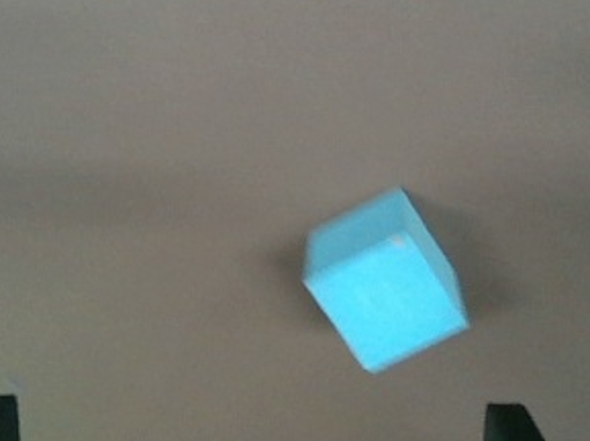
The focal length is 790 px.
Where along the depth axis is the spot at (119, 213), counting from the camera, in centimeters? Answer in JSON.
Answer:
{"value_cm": 46.3}
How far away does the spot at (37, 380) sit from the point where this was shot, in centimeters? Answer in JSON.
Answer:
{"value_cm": 51.5}
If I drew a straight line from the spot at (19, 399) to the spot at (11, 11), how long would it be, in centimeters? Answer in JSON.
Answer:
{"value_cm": 25.0}
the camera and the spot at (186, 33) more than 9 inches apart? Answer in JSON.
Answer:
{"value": true}
